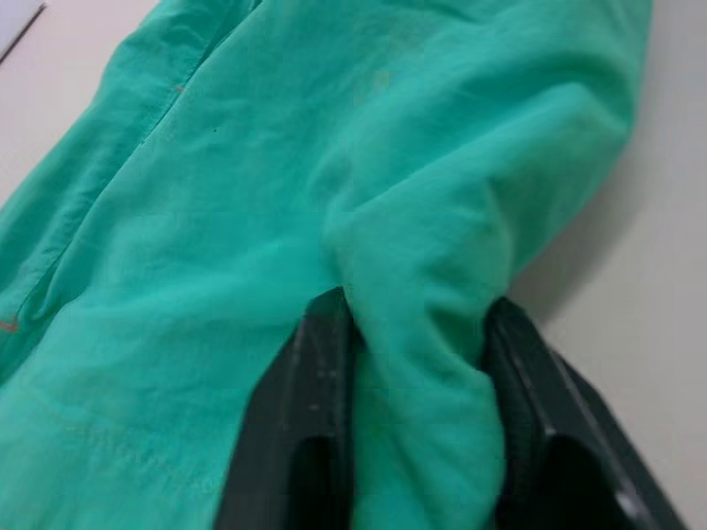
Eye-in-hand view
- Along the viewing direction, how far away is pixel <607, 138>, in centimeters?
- 8.3 cm
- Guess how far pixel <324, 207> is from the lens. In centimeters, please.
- 10.2 cm
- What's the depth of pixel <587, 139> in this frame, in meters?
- 0.079 m
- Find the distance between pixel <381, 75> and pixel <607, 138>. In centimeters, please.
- 5.3 cm
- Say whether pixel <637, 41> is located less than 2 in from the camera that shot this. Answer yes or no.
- no
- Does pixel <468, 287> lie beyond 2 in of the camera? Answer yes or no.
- yes
